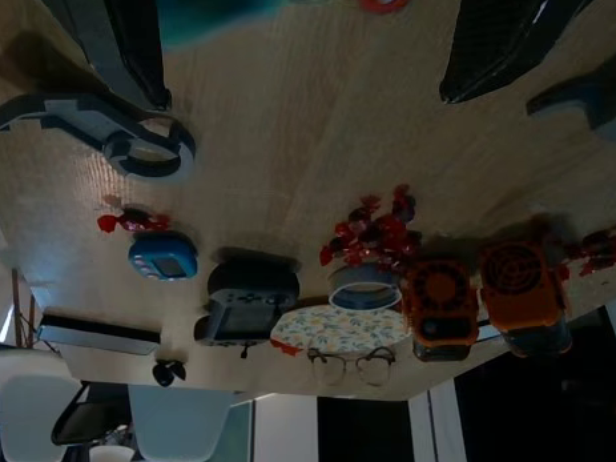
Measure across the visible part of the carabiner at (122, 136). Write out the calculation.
True size ~ 12.1 cm
Endpoints: (13, 98), (191, 160)
Apparent size = sqrt((191 - 13)**2 + (160 - 98)**2) = 188 px
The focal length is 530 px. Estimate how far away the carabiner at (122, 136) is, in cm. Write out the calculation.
Distance = focal length * true size / apparent size = 530 * 12.1 / 188 = 34.1 cm
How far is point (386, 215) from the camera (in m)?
0.44
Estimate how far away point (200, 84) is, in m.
0.32
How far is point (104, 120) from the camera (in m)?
0.33
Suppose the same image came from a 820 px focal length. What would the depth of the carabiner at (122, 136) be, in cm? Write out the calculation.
Distance = focal length * true size / apparent size = 820 * 12.1 / 188 = 52.8 cm
